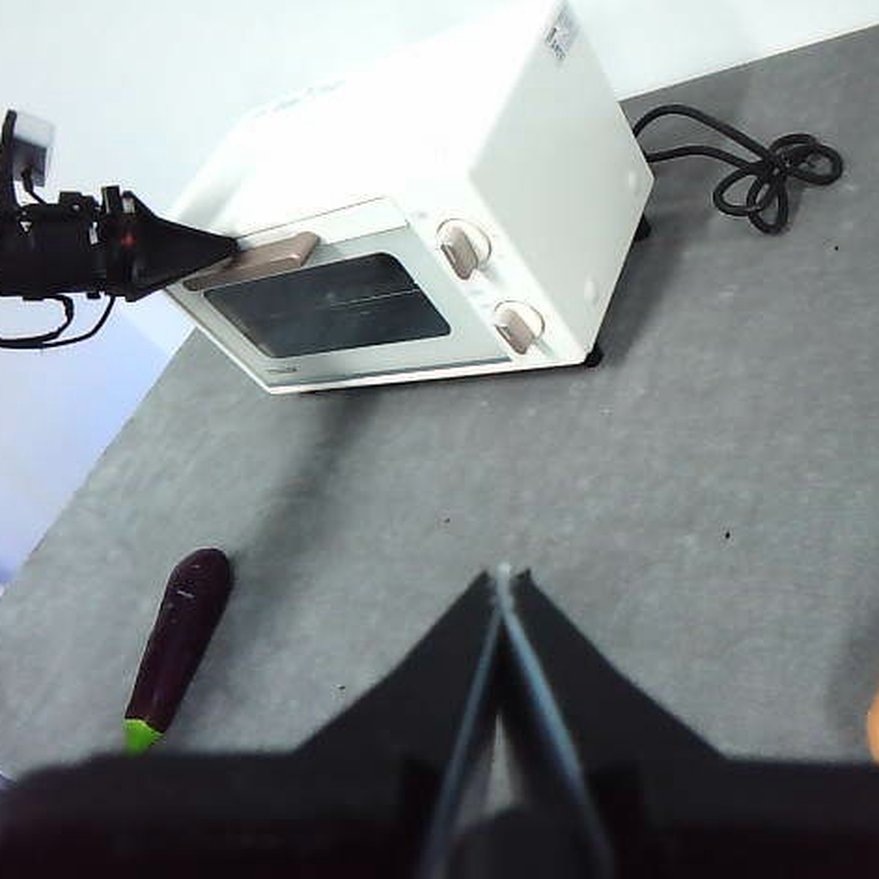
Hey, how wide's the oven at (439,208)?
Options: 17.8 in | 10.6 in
10.6 in
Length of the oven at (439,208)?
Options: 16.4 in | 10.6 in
16.4 in
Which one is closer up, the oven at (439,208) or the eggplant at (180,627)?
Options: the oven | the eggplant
the oven
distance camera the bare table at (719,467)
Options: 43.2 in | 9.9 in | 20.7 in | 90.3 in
20.7 in
